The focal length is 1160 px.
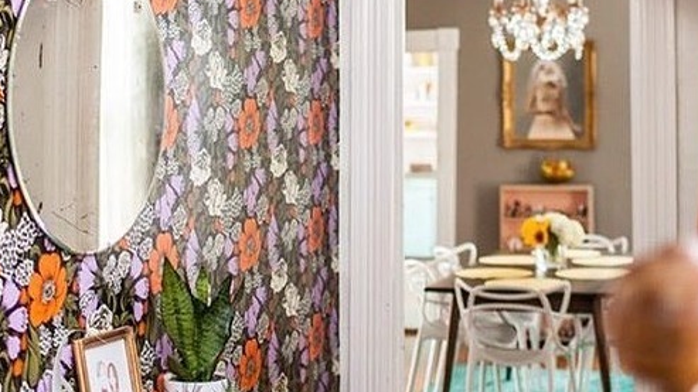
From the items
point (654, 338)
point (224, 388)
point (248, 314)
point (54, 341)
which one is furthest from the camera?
point (248, 314)

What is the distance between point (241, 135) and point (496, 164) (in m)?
5.52

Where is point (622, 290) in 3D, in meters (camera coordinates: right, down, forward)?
(0.10, 0.03, 0.42)

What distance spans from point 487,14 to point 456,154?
109 centimetres

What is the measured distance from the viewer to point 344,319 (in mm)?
4162

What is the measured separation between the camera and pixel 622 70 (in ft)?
27.9

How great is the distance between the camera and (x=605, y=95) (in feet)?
28.0

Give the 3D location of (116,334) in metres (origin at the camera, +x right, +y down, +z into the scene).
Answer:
(-0.53, 0.32, 2.66)

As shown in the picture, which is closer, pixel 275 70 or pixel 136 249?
pixel 136 249

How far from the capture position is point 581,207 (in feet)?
27.8

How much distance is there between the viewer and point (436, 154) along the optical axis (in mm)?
8866

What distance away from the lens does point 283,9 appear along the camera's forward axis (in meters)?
3.75

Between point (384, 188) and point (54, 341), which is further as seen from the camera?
point (384, 188)

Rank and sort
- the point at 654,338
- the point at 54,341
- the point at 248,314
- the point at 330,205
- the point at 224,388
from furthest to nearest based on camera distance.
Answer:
1. the point at 330,205
2. the point at 248,314
3. the point at 224,388
4. the point at 54,341
5. the point at 654,338

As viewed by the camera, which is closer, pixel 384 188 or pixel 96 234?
pixel 96 234

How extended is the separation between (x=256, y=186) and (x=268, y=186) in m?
0.09

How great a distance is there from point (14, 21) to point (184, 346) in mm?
910

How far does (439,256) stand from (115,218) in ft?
15.9

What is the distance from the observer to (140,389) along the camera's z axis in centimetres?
273

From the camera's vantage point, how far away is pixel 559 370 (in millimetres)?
7965

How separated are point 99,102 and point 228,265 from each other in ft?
2.96

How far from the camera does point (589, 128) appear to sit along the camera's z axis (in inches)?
335

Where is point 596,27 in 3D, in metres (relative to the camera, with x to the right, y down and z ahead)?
(1.83, -1.24, 8.56)
